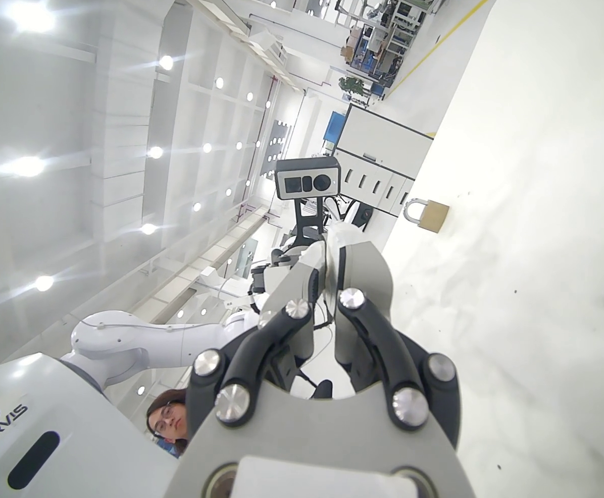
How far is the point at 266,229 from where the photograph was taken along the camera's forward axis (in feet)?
20.52

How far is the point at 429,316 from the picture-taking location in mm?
331

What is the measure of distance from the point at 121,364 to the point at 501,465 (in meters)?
0.63

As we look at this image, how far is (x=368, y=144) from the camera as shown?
227.1 centimetres

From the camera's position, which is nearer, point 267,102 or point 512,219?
point 512,219

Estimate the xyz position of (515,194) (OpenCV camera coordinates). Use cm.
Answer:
(22.8, -5.8, 23.9)

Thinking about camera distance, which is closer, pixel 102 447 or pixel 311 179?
pixel 311 179

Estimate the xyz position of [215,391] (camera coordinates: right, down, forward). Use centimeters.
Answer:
(-2.4, 4.0, 6.7)

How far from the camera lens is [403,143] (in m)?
2.23

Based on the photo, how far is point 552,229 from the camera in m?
0.19

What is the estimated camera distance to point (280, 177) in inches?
9.46

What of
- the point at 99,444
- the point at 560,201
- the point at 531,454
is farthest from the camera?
the point at 99,444

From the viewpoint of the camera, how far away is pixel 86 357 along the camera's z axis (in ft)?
1.56

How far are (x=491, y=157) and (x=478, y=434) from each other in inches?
12.34

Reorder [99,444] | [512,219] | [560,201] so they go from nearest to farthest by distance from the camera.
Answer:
1. [560,201]
2. [512,219]
3. [99,444]

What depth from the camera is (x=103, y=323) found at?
1.661ft

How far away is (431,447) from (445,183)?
0.43 m

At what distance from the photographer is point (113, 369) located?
0.50 m

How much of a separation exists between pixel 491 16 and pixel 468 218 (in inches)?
16.07

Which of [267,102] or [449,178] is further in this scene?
[267,102]

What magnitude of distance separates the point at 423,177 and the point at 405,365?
20.18 inches

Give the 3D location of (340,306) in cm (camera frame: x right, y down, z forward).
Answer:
(1.4, 2.0, 8.7)

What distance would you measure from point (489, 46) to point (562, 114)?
0.920 feet
